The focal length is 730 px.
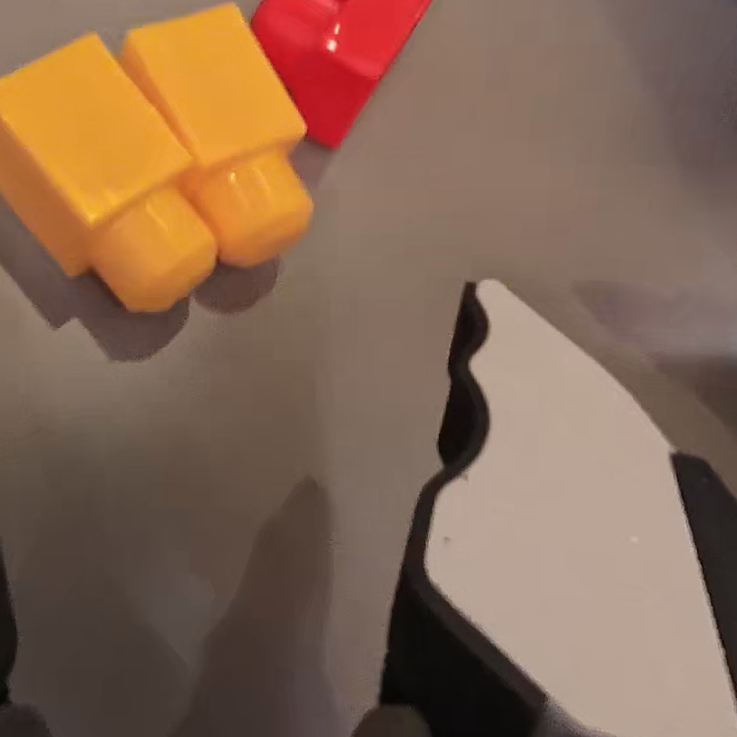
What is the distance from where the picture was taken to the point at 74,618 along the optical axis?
0.151 meters

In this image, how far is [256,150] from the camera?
0.169 meters

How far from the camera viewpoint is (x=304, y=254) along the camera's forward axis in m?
0.205

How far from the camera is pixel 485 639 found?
0.071 meters

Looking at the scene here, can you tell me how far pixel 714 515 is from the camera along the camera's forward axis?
3.50 inches

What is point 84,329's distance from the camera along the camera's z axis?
0.547 ft
